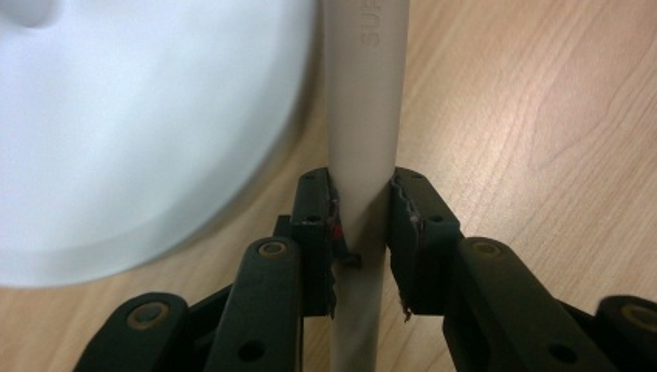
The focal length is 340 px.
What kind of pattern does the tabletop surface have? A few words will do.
Light wood grain
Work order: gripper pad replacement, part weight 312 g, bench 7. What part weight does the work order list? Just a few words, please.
312 g
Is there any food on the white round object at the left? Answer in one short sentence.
No, there is no food visible on it.
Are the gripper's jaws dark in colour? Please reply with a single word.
Yes
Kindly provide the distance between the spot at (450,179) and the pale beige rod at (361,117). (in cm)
6
